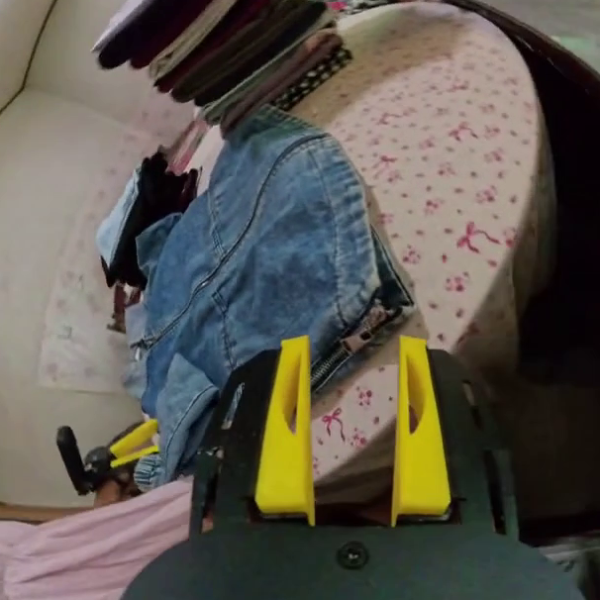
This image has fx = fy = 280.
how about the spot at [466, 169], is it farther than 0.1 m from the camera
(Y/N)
Y

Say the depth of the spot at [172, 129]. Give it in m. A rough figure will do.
The depth is 2.54 m.

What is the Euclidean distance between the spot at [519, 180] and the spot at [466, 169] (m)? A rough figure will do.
About 0.05 m.

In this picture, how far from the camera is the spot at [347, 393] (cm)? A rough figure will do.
25 cm or so.

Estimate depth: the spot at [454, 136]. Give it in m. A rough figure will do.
Somewhere near 0.24 m.

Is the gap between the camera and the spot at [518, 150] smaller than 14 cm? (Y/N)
N

